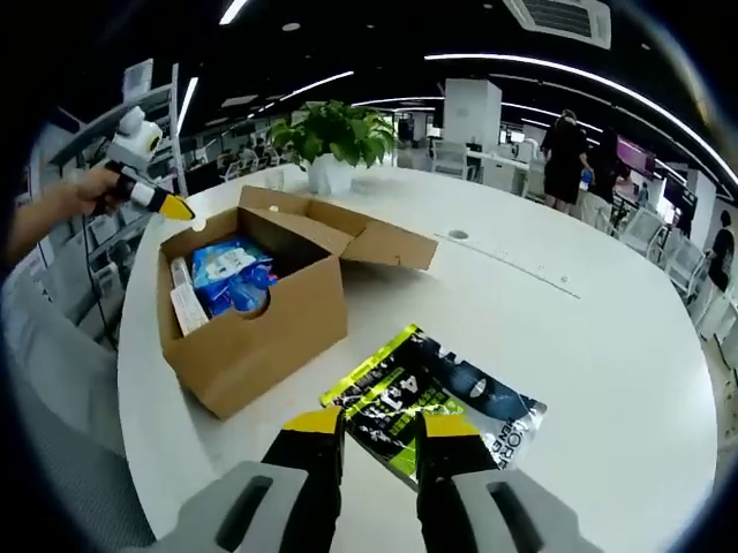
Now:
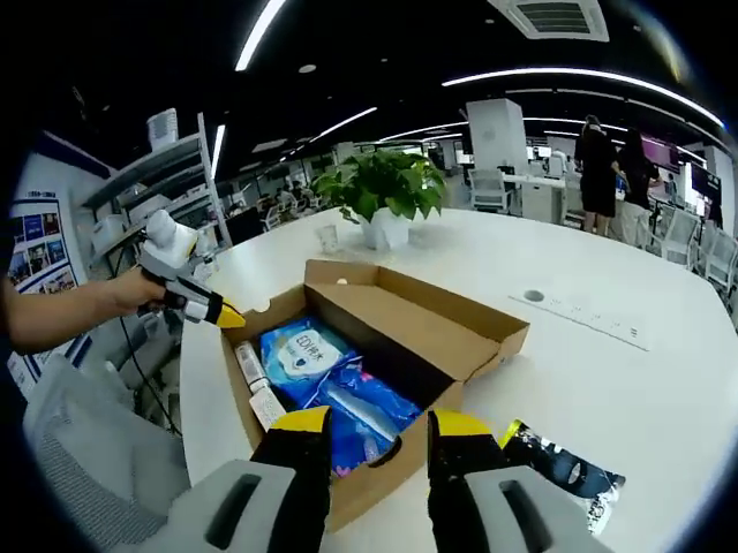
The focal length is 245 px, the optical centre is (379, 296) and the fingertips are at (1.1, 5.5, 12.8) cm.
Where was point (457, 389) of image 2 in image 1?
[332, 264]
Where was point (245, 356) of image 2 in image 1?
[177, 268]
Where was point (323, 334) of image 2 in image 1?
[247, 250]
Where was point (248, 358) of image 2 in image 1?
[180, 270]
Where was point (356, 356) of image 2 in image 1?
[267, 258]
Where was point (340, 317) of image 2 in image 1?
[264, 232]
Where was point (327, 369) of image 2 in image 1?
[242, 271]
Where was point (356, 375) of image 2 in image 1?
[264, 273]
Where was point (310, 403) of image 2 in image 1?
[220, 295]
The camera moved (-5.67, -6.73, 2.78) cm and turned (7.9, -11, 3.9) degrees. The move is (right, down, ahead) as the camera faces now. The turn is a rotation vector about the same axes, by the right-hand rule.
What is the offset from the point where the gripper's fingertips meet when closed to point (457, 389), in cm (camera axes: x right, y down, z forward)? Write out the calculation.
Match in image 1: (332, 264)
Lens distortion: too large to triangulate
Depth by eye: about 16.4 cm
Right of the camera: about 5.7 cm
Down from the camera: about 6.9 cm
Offset = (right, down, depth) - fingertips = (5.7, 6.9, 16.4) - (1.1, 5.5, 12.8) = (4.6, 1.4, 3.6) cm
Is that point where the fingertips would close? no
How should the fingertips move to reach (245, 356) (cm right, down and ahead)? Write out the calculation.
Match in image 1: (177, 268)
Lens distortion: too large to triangulate
Depth by eye: about 29.8 cm
Right of the camera: about -18.8 cm
Down from the camera: about 8.4 cm
Offset = (right, down, depth) - fingertips = (-18.8, 8.4, 29.8) - (1.1, 5.5, 12.8) = (-19.9, 2.9, 17.0) cm
Is that point where the fingertips would close? no
